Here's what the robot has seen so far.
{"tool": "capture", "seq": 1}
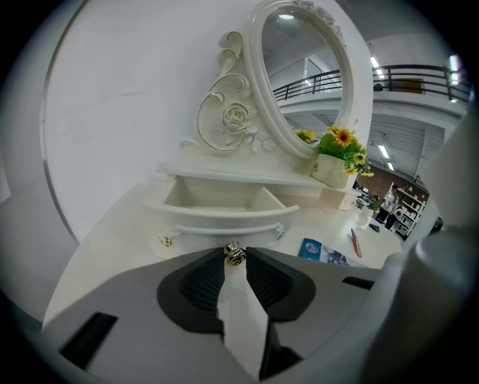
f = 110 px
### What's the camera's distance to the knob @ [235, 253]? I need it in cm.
10.4

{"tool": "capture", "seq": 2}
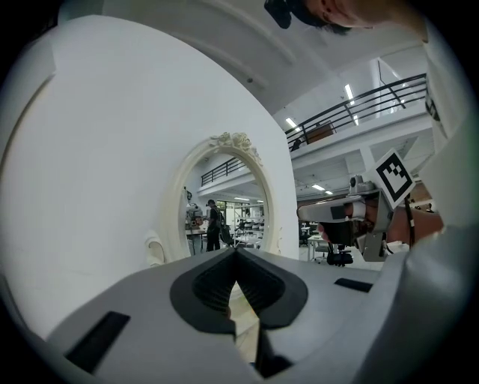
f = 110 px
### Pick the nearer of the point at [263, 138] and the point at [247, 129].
point at [247, 129]

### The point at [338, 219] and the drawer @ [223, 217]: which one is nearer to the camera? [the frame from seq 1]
drawer @ [223, 217]

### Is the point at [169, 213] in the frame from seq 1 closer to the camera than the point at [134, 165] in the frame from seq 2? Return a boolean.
true

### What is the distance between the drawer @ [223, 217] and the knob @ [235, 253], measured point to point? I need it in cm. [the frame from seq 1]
4.0

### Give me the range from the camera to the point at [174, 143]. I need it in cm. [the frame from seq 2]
33.0

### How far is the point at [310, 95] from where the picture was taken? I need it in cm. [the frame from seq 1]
250.8

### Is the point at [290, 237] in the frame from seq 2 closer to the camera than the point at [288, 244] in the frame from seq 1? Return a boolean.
false

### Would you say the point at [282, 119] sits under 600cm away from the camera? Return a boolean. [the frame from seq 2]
true

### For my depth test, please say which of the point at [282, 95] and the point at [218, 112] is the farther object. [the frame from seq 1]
point at [282, 95]

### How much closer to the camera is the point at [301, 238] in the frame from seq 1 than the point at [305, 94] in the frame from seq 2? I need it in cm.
270.4

